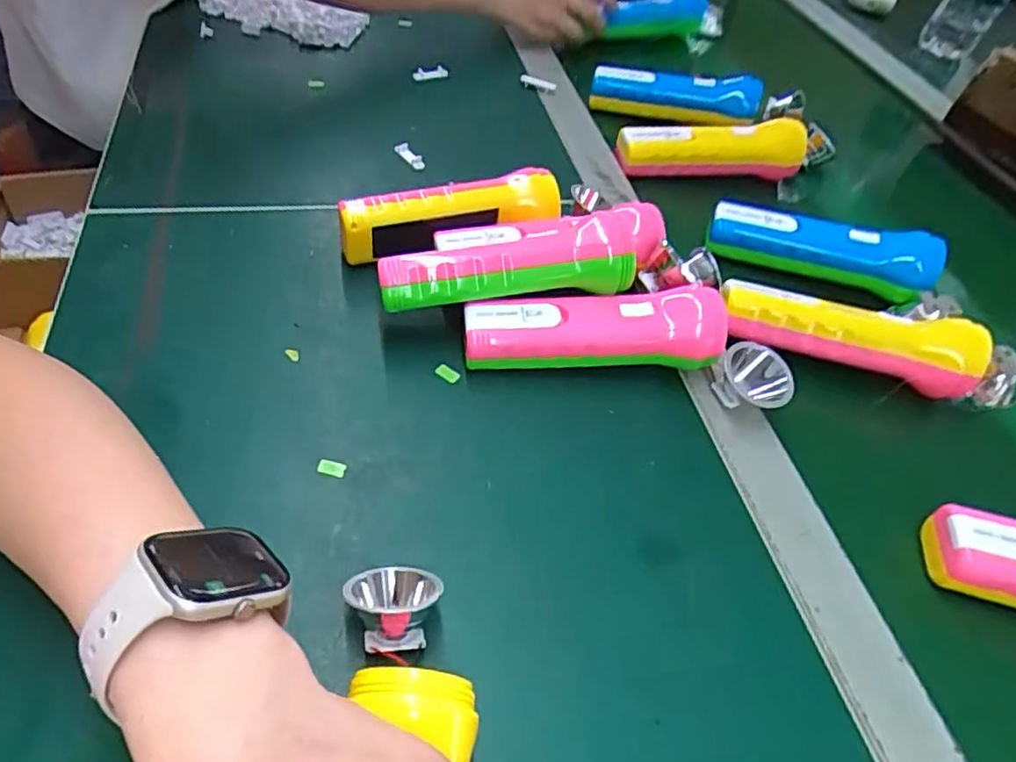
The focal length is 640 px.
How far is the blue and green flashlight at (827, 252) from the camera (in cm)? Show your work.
Edges: (707, 235), (943, 273)
Actual span ~ 17.0 cm
Span in pixels = sqrt((943 - 707)**2 + (273 - 235)**2) = 239 px
Distance = focal length * actual span / span in pixels = 640 * 17.0 / 239 = 45.5 cm
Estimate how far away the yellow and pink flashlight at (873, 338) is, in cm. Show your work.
Edges: (728, 320), (992, 365)
Actual span ~ 17.2 cm
Span in pixels = sqrt((992 - 728)**2 + (365 - 320)**2) = 268 px
Distance = focal length * actual span / span in pixels = 640 * 17.2 / 268 = 41.1 cm
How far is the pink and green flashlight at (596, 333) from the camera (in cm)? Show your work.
Edges: (463, 326), (728, 326)
Actual span ~ 16.3 cm
Span in pixels = 728 - 463 = 265 px
Distance = focal length * actual span / span in pixels = 640 * 16.3 / 265 = 39.4 cm
